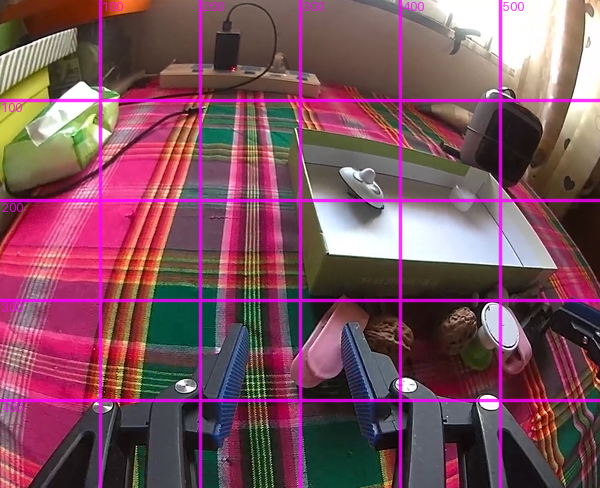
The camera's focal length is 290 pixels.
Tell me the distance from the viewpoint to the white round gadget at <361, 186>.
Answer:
215 mm
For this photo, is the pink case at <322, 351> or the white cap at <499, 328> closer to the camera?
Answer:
the pink case
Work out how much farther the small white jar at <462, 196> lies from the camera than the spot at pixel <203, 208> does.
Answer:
65 mm
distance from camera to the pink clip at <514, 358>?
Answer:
145 mm
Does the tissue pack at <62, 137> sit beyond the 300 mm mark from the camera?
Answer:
nope
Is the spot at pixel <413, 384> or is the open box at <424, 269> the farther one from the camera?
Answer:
the open box at <424, 269>
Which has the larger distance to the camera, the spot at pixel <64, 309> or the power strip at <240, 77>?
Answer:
the power strip at <240, 77>
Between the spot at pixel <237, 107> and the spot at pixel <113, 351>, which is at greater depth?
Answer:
the spot at pixel <237, 107>
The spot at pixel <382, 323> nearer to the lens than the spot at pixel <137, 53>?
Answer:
yep
